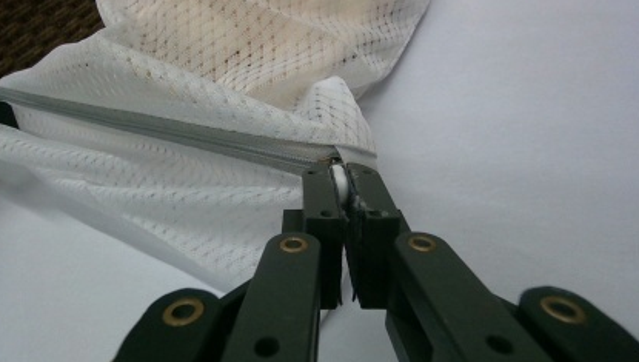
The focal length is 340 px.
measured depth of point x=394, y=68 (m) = 0.22
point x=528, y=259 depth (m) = 0.12
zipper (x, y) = x=162, y=130
